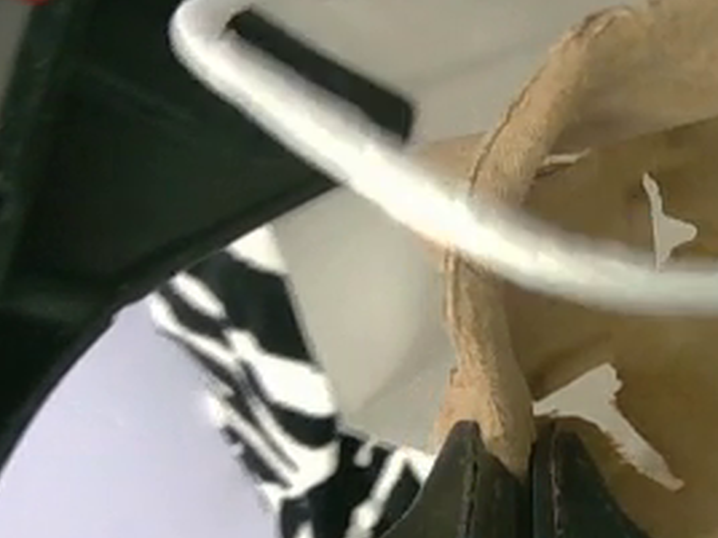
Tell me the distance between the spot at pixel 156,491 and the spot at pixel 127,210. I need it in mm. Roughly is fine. 589 millimeters
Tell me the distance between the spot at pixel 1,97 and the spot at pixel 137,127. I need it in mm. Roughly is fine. 32 millimeters
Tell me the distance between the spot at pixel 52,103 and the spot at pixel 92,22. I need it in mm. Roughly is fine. 18 millimeters
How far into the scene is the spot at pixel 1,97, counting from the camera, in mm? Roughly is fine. 167 millimeters
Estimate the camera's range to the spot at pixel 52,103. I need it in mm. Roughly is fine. 175 millimeters
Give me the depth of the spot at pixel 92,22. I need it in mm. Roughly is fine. 185 millimeters
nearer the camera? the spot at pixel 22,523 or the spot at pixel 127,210 the spot at pixel 127,210
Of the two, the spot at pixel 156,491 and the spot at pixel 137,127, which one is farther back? the spot at pixel 156,491
